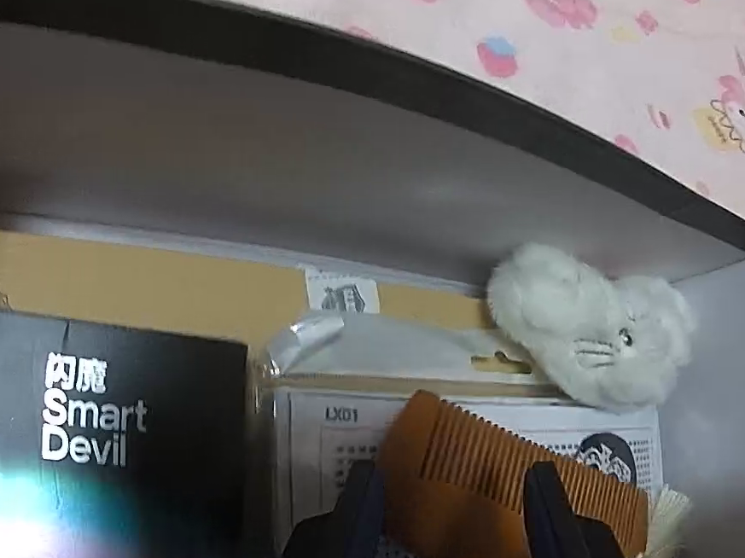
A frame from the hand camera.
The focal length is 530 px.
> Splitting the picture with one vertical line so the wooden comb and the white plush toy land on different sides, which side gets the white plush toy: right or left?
Right.
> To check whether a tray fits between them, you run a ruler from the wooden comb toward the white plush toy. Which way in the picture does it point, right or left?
Right.
